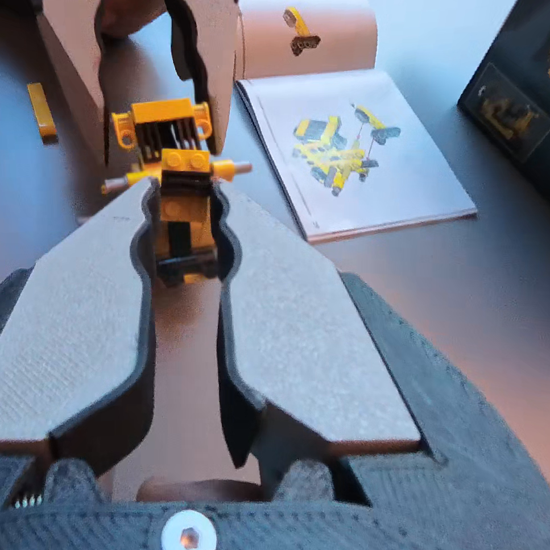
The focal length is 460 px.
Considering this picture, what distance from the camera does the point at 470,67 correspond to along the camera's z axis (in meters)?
0.345

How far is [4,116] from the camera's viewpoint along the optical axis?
0.217 m

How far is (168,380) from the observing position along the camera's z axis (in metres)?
0.183

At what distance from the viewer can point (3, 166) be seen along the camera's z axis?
0.204 meters

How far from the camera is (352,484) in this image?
0.067m

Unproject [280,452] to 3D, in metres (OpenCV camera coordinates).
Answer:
(-0.001, 0.026, 0.074)

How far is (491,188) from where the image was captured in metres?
0.287

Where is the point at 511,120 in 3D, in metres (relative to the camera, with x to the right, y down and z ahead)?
(0.131, -0.092, 0.288)

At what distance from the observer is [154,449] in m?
0.170

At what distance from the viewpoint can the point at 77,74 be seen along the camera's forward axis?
0.162 metres

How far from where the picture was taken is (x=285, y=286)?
0.309 ft
